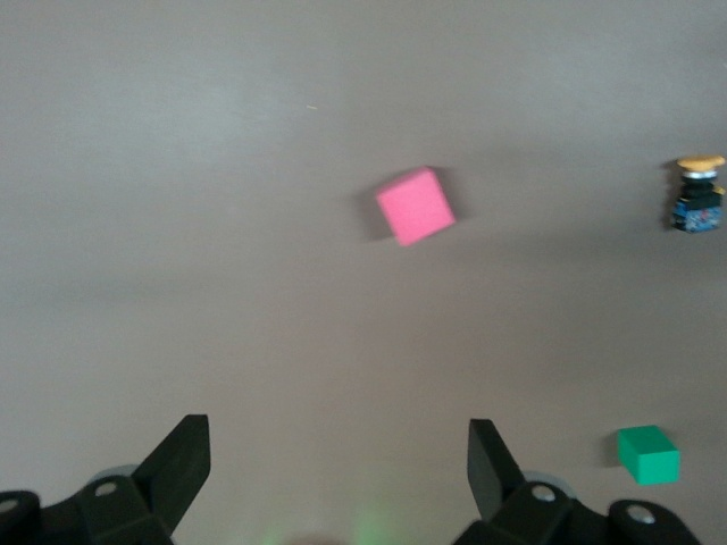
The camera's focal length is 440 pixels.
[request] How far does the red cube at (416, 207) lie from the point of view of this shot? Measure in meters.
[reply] 0.447 meters from the camera.
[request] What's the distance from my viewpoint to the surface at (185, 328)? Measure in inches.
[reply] 22.2 inches or so.
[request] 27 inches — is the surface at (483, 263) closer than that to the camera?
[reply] Yes
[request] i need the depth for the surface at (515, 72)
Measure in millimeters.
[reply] That's 460 millimeters.
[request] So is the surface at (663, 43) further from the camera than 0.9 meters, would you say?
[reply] No
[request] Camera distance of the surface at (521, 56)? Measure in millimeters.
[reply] Approximately 456 millimeters.
